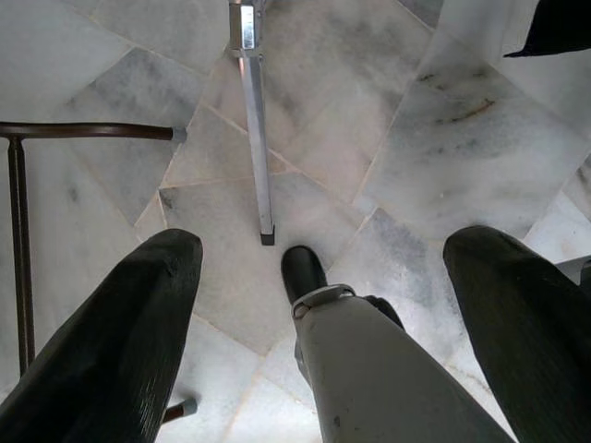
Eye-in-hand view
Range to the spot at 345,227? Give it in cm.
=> Estimated at 61.8 centimeters.
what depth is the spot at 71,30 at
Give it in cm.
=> The camera is 60.0 centimeters from the spot at 71,30.
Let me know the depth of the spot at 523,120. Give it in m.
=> Its depth is about 0.619 meters.
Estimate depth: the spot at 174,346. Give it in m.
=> About 0.078 meters.
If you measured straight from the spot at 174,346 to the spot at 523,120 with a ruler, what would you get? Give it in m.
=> They're about 0.701 meters apart.
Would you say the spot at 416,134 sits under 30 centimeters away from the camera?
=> No
